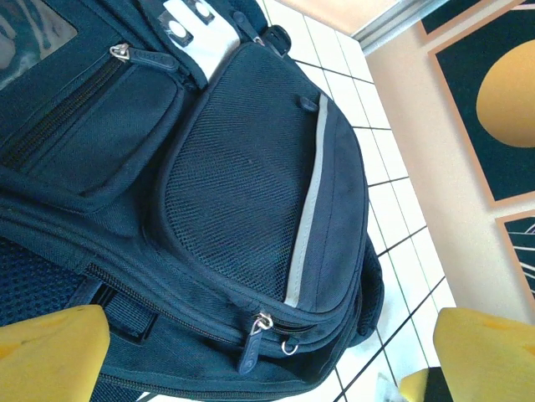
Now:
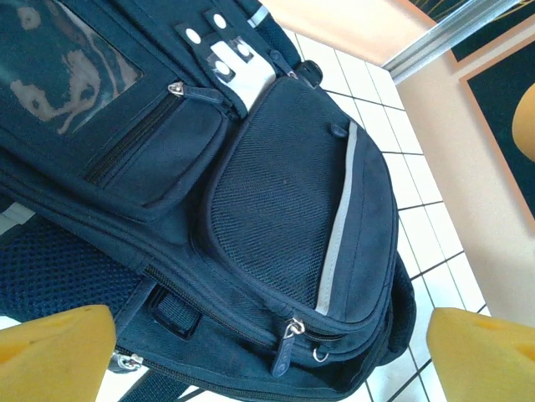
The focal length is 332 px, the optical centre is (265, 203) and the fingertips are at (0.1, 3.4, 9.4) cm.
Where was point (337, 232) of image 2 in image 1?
[308, 216]
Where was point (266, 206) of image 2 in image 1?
[229, 189]
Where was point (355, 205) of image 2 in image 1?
[326, 185]
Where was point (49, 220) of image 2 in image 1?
out of view
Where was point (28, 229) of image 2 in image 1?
out of view
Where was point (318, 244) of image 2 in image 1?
[287, 230]
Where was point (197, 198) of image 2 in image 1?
[149, 183]
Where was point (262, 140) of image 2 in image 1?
[225, 114]
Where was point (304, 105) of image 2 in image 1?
[271, 75]
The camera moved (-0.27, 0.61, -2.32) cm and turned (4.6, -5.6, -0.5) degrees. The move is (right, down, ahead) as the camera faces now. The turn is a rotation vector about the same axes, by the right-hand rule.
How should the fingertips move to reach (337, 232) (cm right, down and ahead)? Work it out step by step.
In image 1: (308, 216)
Lens distortion: small
Corrected for the turn = (308, 216) rotated by (-4.6, 5.6, 0.5) degrees = (342, 244)
Parallax in y = 244 - 232 = 12 px
Pixels from centre = 244 - 203 = 41 px
Depth = (focal length * move down - pixels from centre * move ahead) / parallax = (332 * 0.61 - 41 * (-2.32)) / 12 = (202.52 - (-95.12)) / 12 = 297.64 / 12 = 24.8 cm
Right of the camera = (x - centre x) * depth / focal length = (337 - 265) * 24.8 / 332 = 5.4 cm
Down from the camera = (y - centre y) * depth / focal length = (232 - 203) * 24.8 / 332 = 2.2 cm
Offset = (right, down, depth) - fingertips = (5.4, 2.2, 24.8) - (0.1, 3.4, 9.4) = (5.3, -1.2, 15.4) cm
Would the fingertips close on that exact spot? no
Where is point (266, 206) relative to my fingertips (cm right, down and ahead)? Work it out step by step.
In image 1: (229, 189)
Lens distortion: small
Corrected for the turn = (229, 189) rotated by (-4.6, 5.6, 0.5) degrees = (262, 216)
Parallax in y = 216 - 206 = 10 px
Pixels from centre = 216 - 203 = 13 px
Depth = (focal length * move down - pixels from centre * move ahead) / parallax = (332 * 0.61 - 13 * (-2.32)) / 10 = (202.52 - (-30.16)) / 10 = 232.68 / 10 = 23.3 cm
Right of the camera = (x - centre x) * depth / focal length = (266 - 265) * 23.3 / 332 = 0.1 cm
Down from the camera = (y - centre y) * depth / focal length = (206 - 203) * 23.3 / 332 = 0.2 cm
Offset = (right, down, depth) - fingertips = (0.1, 0.2, 23.3) - (0.1, 3.4, 9.4) = (0.0, -3.2, 13.9) cm
Would the fingertips close on that exact spot? no
